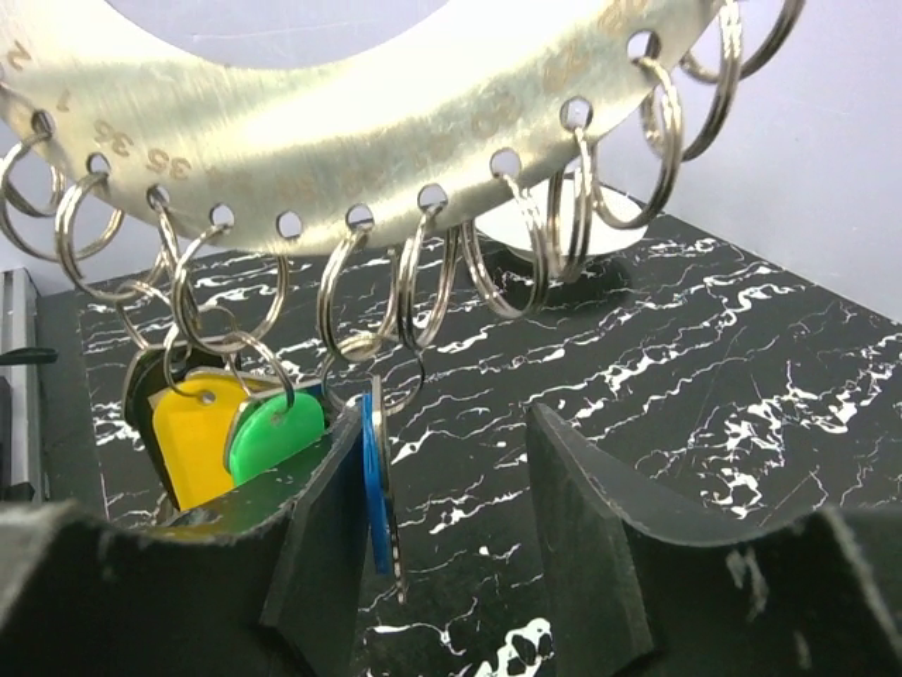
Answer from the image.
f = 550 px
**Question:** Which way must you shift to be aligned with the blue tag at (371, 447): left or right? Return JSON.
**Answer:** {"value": "left"}

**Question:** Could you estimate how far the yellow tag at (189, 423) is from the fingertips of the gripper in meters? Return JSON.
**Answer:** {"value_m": 0.06}

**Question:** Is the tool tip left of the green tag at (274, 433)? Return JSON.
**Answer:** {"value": false}

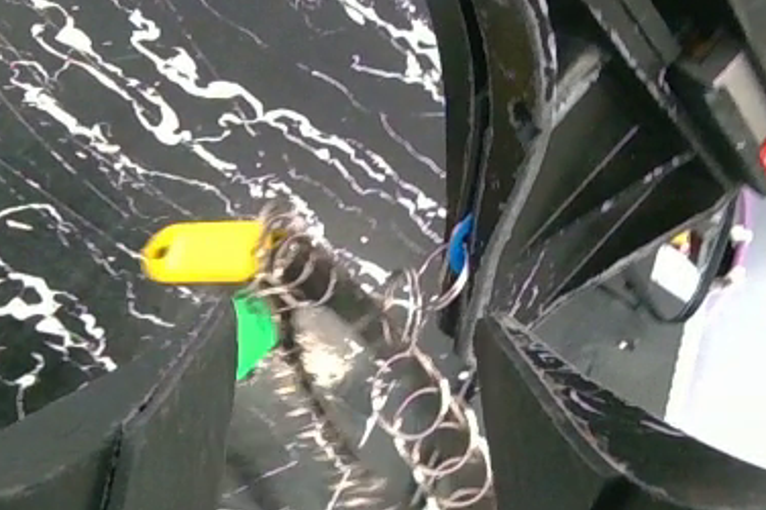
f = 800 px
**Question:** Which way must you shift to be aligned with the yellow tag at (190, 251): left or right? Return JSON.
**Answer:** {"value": "left"}

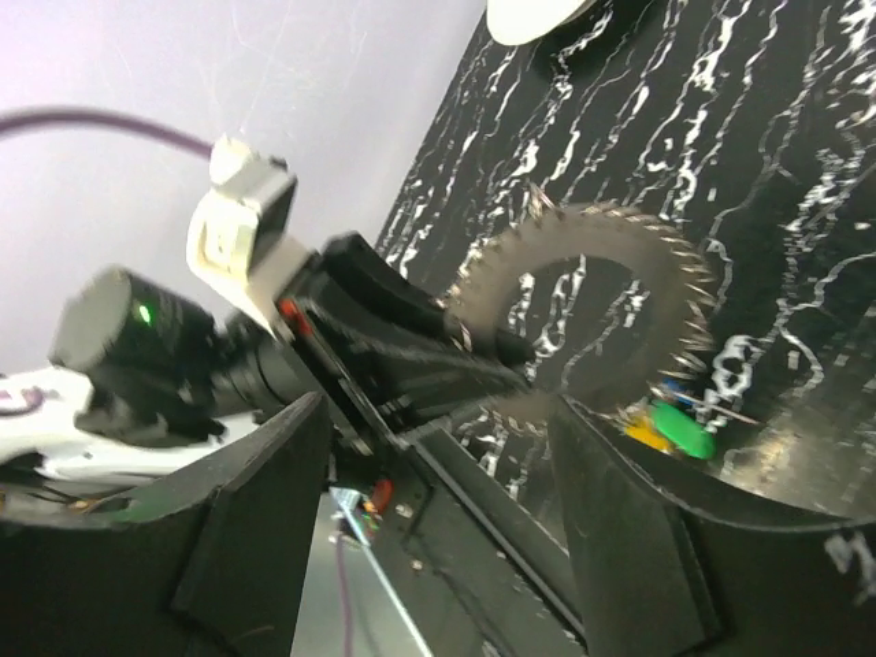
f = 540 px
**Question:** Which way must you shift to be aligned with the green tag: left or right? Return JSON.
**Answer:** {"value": "right"}

